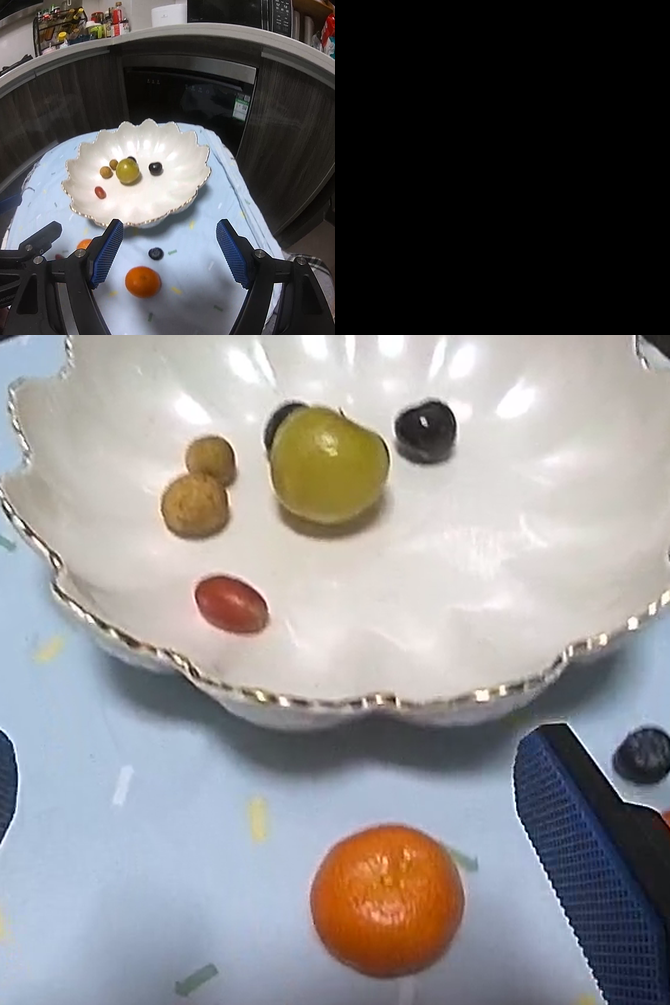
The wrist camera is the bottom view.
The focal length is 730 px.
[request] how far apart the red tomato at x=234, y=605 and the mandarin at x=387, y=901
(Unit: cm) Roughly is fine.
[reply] 12 cm.
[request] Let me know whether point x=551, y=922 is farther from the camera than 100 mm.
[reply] Yes.
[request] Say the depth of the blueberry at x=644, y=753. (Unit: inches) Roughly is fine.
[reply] 9 in.
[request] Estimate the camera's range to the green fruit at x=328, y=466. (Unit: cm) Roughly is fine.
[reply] 27 cm.
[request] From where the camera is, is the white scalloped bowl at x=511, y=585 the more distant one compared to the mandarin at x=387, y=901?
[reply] Yes.
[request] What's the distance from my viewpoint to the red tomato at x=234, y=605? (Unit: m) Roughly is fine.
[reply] 0.26 m.
